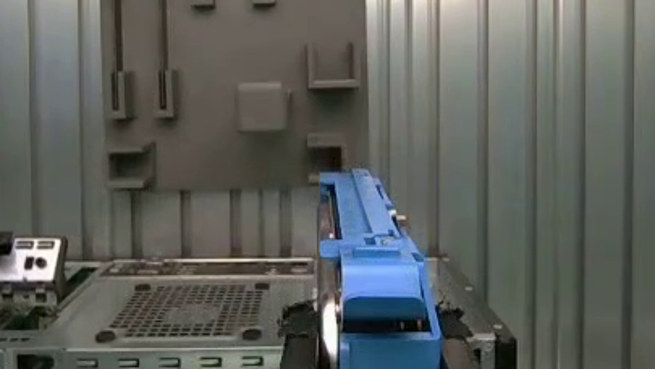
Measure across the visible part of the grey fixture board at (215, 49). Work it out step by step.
Actual span ≈ 20.4 cm
Edge pixels: (103, 53), (365, 46)
Span in the image = sqrt((365 - 103)^2 + (53 - 46)^2) = 262 px
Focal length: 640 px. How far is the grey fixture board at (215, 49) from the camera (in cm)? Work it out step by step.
Distance = focal length * actual span / span in the image = 640 * 20.4 / 262 = 49.8 cm
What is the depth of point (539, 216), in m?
0.518
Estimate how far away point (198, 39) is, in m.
0.500
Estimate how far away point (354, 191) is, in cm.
23.1
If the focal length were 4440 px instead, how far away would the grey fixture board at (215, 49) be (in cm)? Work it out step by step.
Distance = focal length * actual span / span in the image = 4440 * 20.4 / 262 = 345.7 cm
